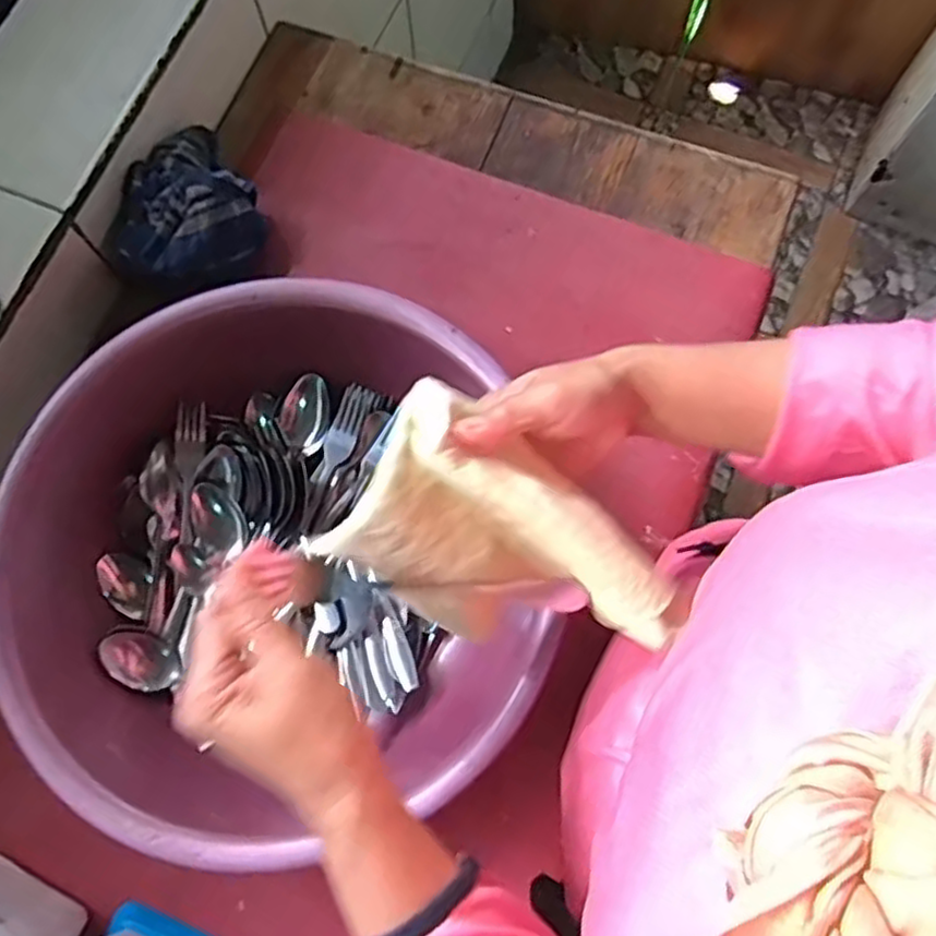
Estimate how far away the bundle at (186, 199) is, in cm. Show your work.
Edge pixels: (190, 126), (190, 291)
Actual size ≈ 14.7 cm
Size in the image = 291 - 126 = 165 px
Focal length ≈ 760 px
Distance from the camera = focal length * actual size / size in the image = 760 * 14.7 / 165 = 67.7 cm
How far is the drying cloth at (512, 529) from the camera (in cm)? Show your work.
Edge pixels: (381, 453), (665, 646)
Actual size ≈ 17.6 cm
Size in the image = sqrt((665 - 381)^2 + (646 - 453)^2) = 343 px
Distance from the camera = focal length * actual size / size in the image = 760 * 17.6 / 343 = 39.0 cm
